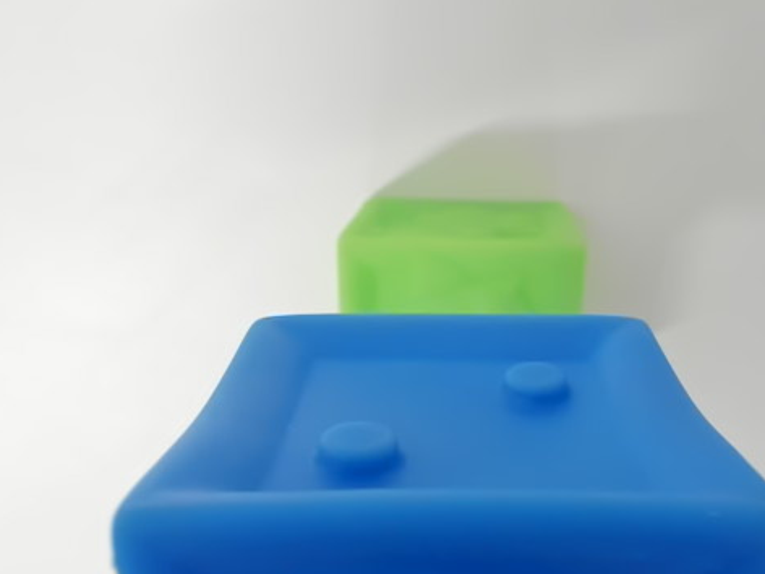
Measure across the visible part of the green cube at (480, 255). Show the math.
True span ≈ 5.3 cm
Edges: (339, 255), (584, 255)
Apparent span = 584 - 339 = 245 px
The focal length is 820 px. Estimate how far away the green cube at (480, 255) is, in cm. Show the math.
Distance from the camera = focal length * true span / apparent span = 820 * 5.3 / 245 = 17.7 cm
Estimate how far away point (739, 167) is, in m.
0.222
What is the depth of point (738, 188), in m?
0.224
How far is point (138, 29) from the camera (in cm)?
21.2
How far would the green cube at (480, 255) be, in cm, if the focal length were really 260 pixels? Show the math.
Distance from the camera = focal length * true span / apparent span = 260 * 5.3 / 245 = 5.6 cm
